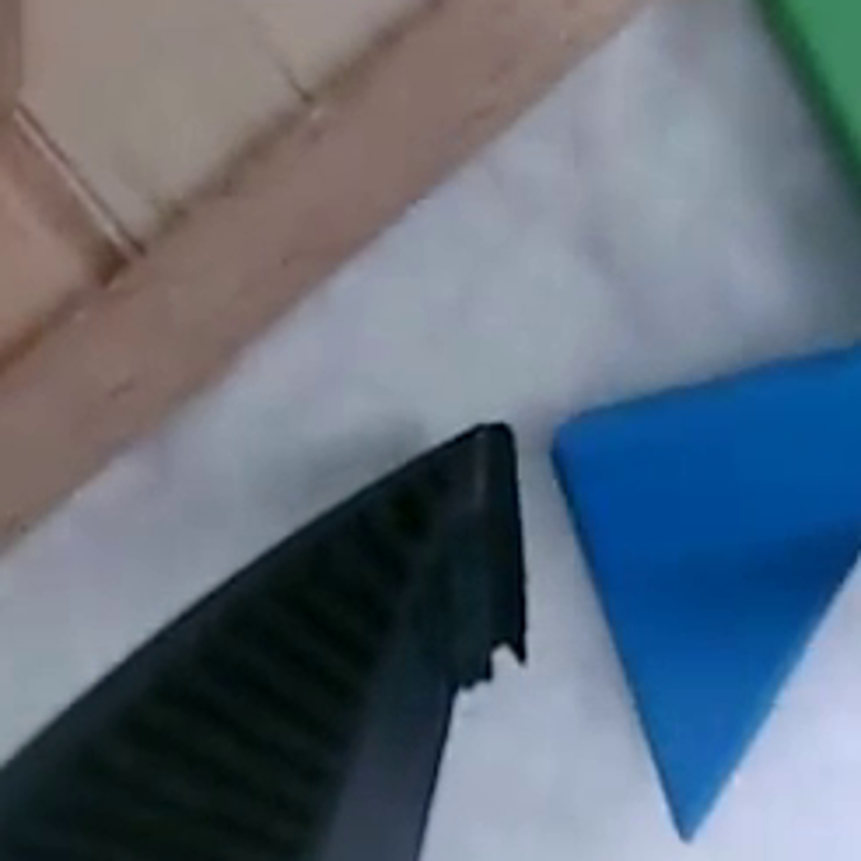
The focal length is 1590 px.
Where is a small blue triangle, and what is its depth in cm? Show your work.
Location: (743, 547)
Edges: (569, 423), (842, 586)
Span in the image = sqrt((842 - 569)**2 + (586 - 423)**2) = 318 px
Physical span ~ 2.5 cm
Distance = focal length * physical span / span in the image = 1590 * 2.5 / 318 = 12.5 cm
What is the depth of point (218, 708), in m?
0.097
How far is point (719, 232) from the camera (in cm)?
13.1
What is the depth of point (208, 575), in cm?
13.3
